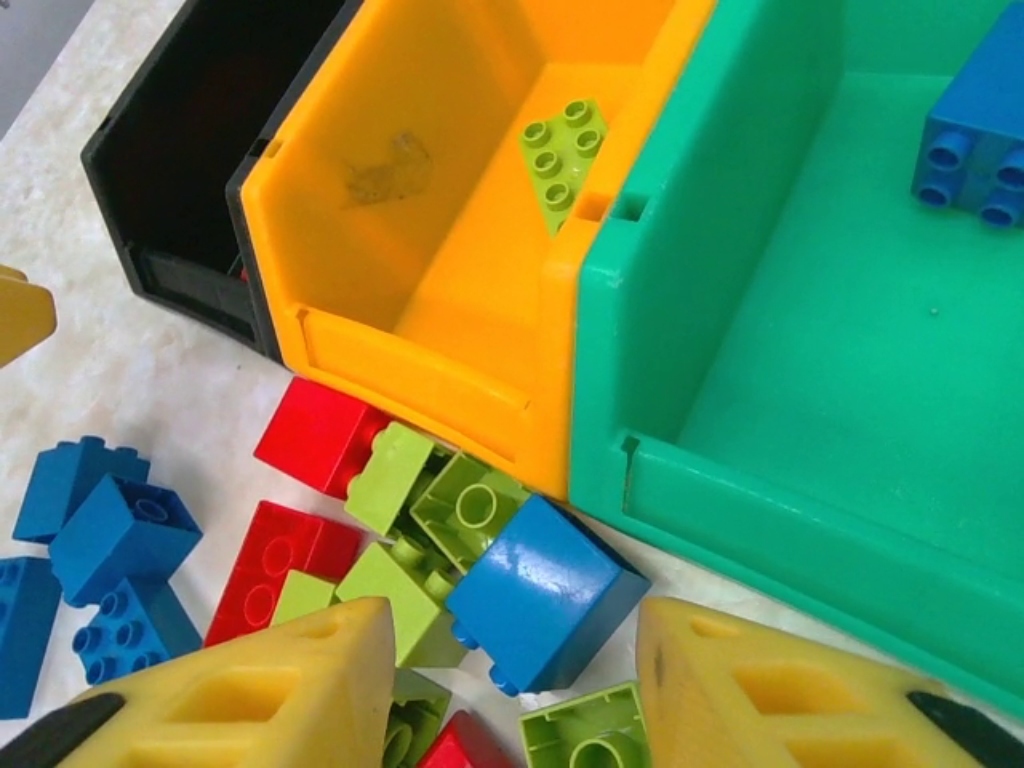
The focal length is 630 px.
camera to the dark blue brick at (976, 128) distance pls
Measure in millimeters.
151

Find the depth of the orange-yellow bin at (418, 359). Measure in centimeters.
18.5

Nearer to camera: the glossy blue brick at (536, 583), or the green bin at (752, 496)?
green bin

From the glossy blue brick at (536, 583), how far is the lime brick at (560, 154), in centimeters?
14.7

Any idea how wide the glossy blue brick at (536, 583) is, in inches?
1.6

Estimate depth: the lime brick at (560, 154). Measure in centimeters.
22.2

